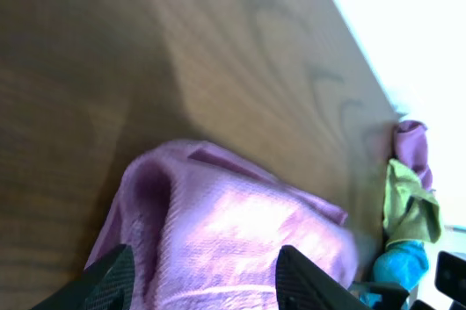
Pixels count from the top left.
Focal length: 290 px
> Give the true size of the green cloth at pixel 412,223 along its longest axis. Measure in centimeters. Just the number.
13
